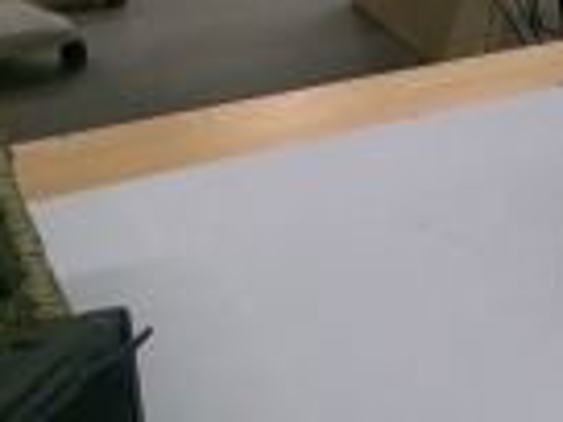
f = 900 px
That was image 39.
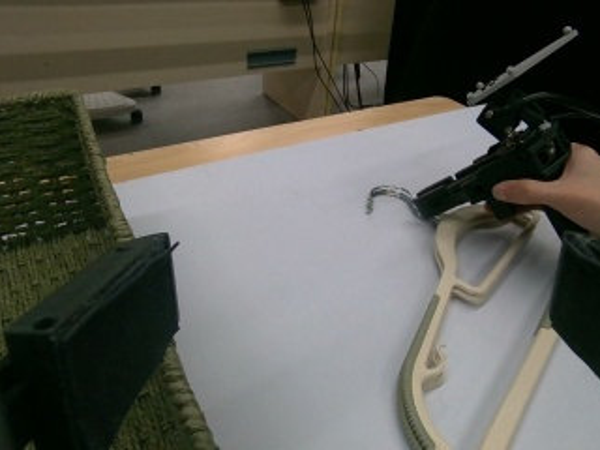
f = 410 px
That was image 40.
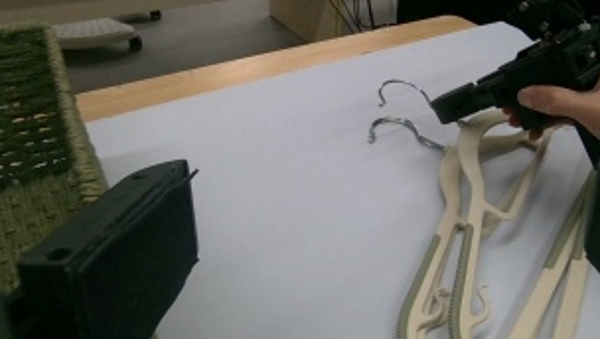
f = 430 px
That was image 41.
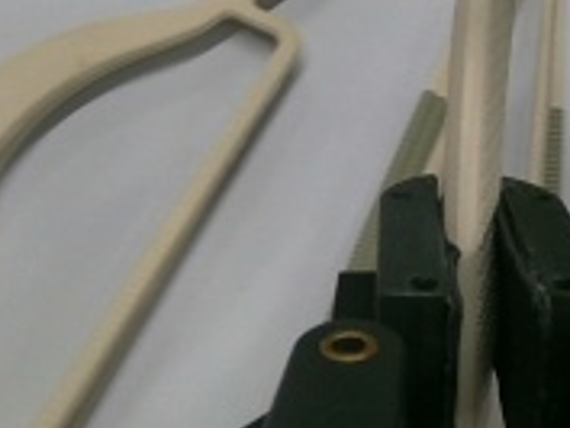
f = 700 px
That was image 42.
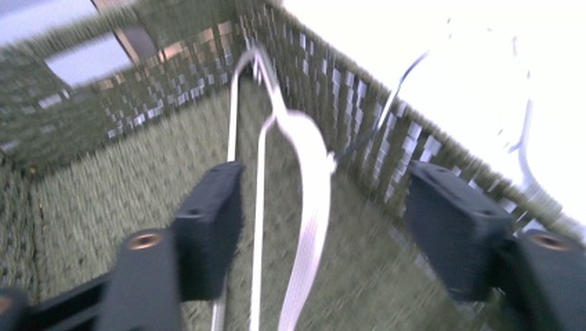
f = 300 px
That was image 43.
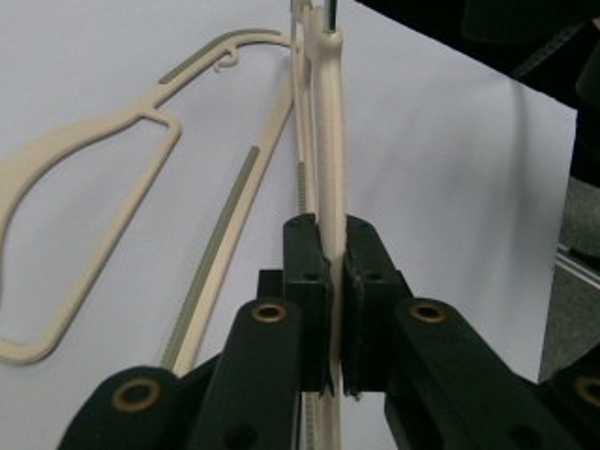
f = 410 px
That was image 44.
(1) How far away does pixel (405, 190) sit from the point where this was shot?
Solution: I'd say 263 mm.
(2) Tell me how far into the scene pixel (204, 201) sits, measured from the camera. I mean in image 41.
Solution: The camera is 346 mm from pixel (204, 201).
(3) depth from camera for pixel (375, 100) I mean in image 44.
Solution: Roughly 309 mm from the viewpoint.
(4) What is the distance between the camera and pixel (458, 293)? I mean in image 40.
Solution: Roughly 326 mm from the viewpoint.
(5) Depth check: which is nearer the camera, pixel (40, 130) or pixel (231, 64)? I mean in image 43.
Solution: It's pixel (40, 130).
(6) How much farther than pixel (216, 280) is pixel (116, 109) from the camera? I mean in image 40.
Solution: Depth difference is 1419 mm.
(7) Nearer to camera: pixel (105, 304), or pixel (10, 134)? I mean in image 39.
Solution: Pixel (105, 304) is nearer the lens.
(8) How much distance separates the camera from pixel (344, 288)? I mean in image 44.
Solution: 89 mm.
